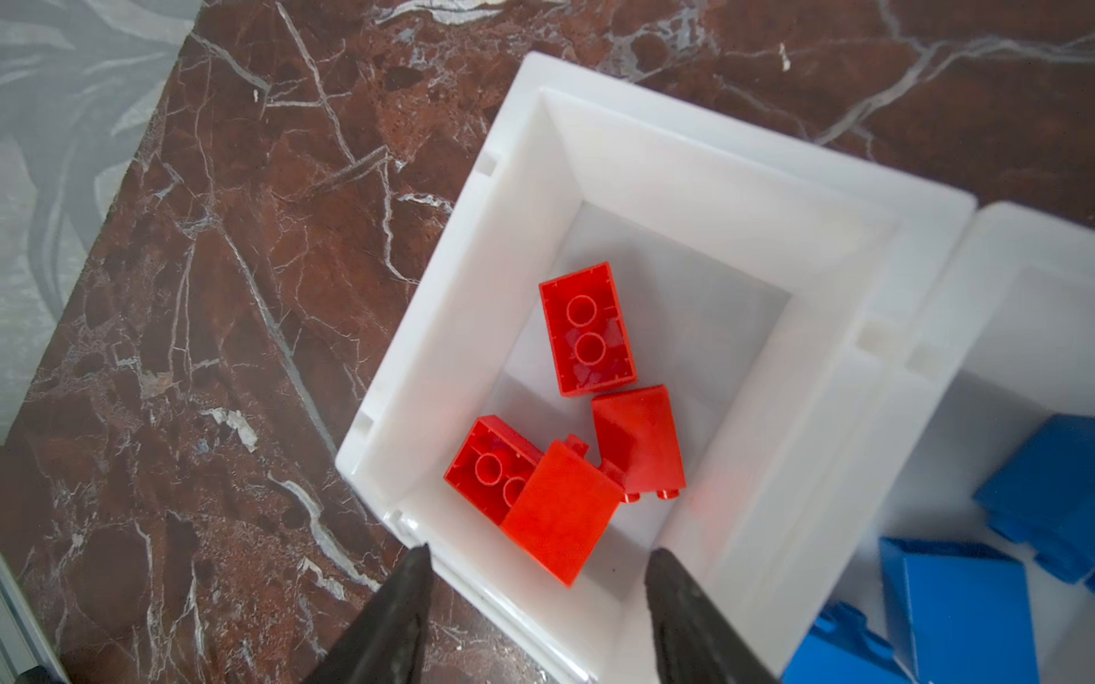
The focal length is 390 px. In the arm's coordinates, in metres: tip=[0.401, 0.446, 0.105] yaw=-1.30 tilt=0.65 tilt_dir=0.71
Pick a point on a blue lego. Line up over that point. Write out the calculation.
Blue lego: at (960, 625)
Going straight down, the gripper lands at: (579, 507)
Offset right in the picture ≈ 0.120 m
Offset up in the picture ≈ -0.031 m
Picture right, in the arm's axes = (cos(yaw), sin(yaw)) = (cos(-1.30), sin(-1.30)) = (0.267, -0.964)
Picture up, in the arm's axes = (-sin(yaw), cos(yaw)) = (0.964, 0.267)
Move = offset right × picture right + offset up × picture up = 0.120 × (0.267, -0.964) + (-0.031) × (0.964, 0.267) = (0.002, -0.124) m
New position = tip + move = (0.401, 0.446) + (0.002, -0.124) = (0.403, 0.322) m
Distance to move = √(0.002² + (-0.124)²) = 0.124 m
Lined up to begin with (within 0.02 m)? 0.124 ≥ 0.02, so no
